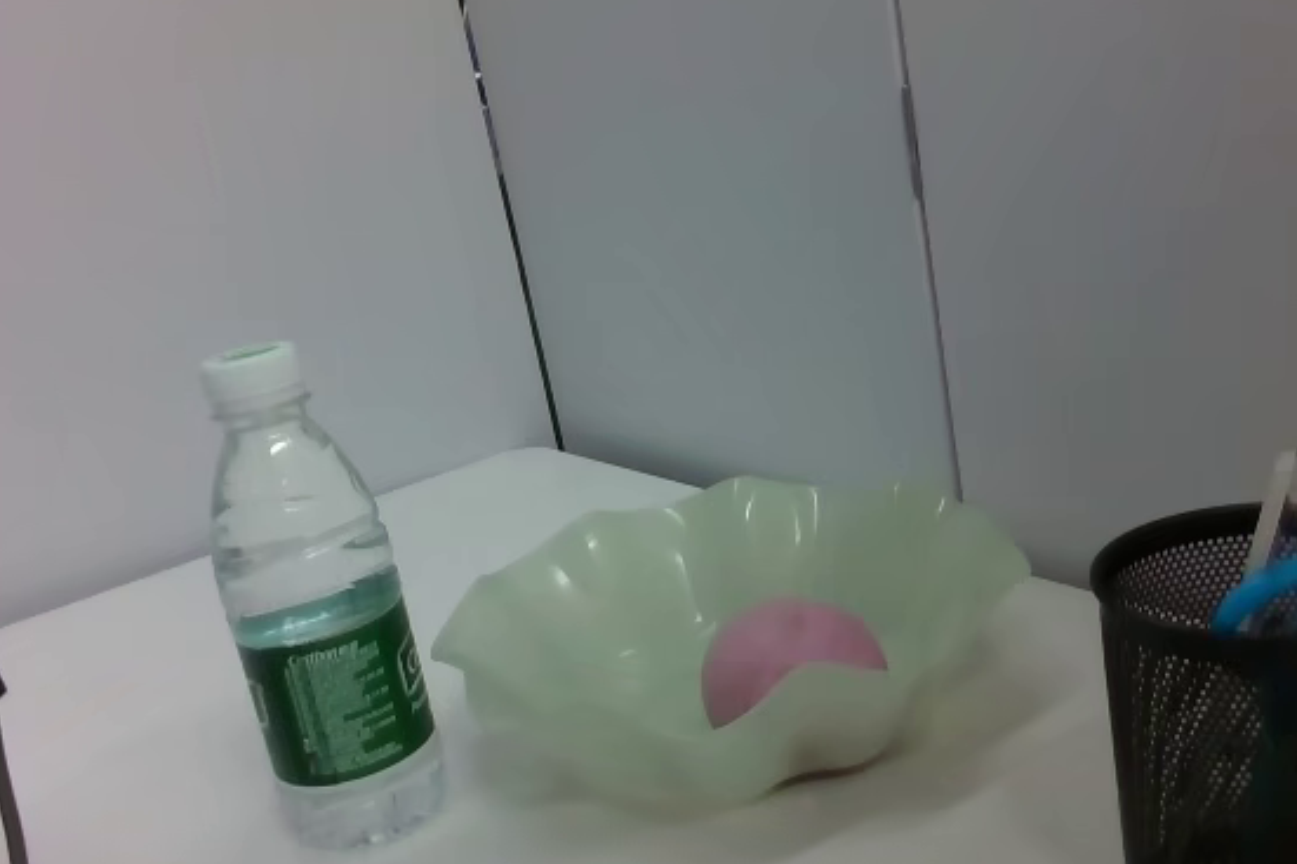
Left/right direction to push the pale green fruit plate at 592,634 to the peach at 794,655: right.
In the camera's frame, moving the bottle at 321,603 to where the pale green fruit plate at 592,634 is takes 0.086 metres right, 0.023 metres down and 0.108 metres forward.
